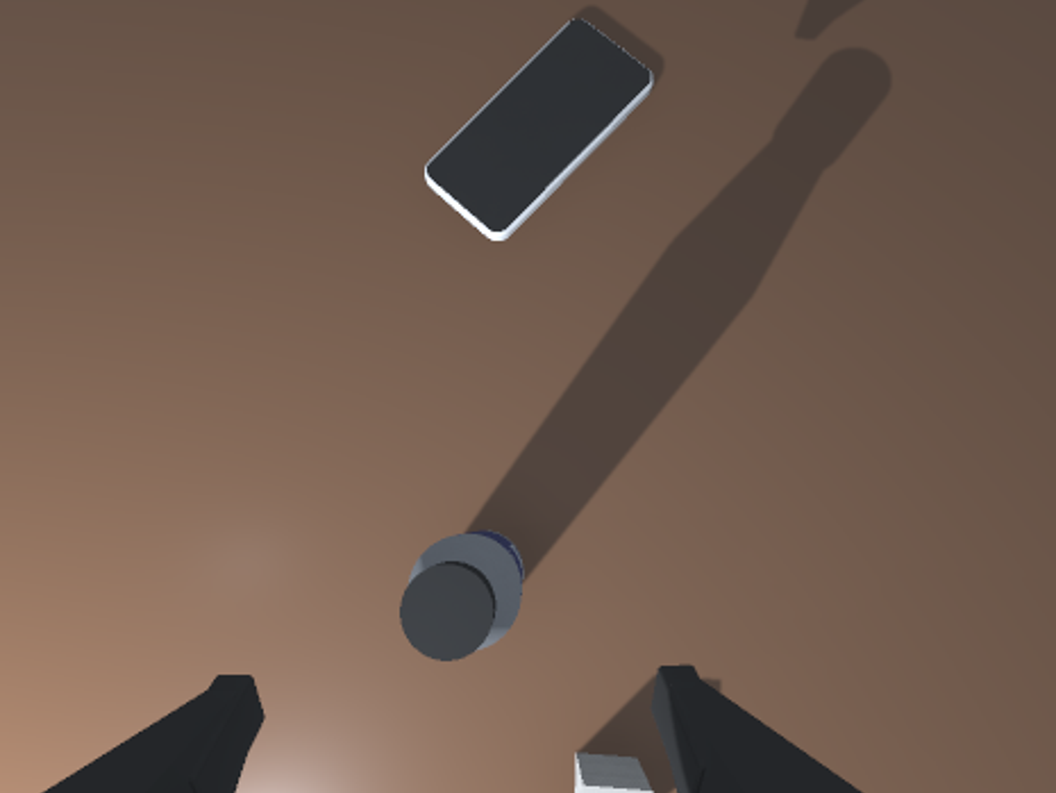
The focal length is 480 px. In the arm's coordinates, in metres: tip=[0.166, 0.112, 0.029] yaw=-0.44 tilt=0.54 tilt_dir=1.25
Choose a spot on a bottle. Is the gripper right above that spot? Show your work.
Bottle: pixel (459, 596)
Going straight down, the gripper lands at: (477, 644)
Error right in the image ≈ -0.002 m
Error up in the image ≈ 0.023 m
Image right, in the arm's axes = (cos(yaw), sin(yaw)) = (cos(-0.44), sin(-0.44)) = (0.905, -0.426)
Image up, in the arm's axes = (-sin(yaw), cos(yaw)) = (0.426, 0.905)
Move = error right × image right + error up × image up = -0.002 × (0.905, -0.426) + 0.023 × (0.426, 0.905) = (0.008, 0.022) m
Target = tip + move = (0.166, 0.112) + (0.008, 0.022) = (0.174, 0.134) m
Distance to move = √(0.008² + 0.022²) = 0.023 m
Lined up (within 0.02 m)? 0.023 ≥ 0.02, so no
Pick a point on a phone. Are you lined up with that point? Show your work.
Phone: pixel (539, 128)
Going straight down, the gripper lands at: (477, 644)
Error right in the image ≈ 0.035 m
Error up in the image ≈ 0.304 m
Image right, in the arm's axes = (cos(yaw), sin(yaw)) = (cos(-0.44), sin(-0.44)) = (0.905, -0.426)
Image up, in the arm's axes = (-sin(yaw), cos(yaw)) = (0.426, 0.905)
Move = error right × image right + error up × image up = 0.035 × (0.905, -0.426) + 0.304 × (0.426, 0.905) = (0.161, 0.260) m
Target = tip + move = (0.166, 0.112) + (0.161, 0.260) = (0.327, 0.372) m
Distance to move = √(0.161² + 0.260²) = 0.306 m
Lined up (within 0.02 m)? 0.306 ≥ 0.02, so no
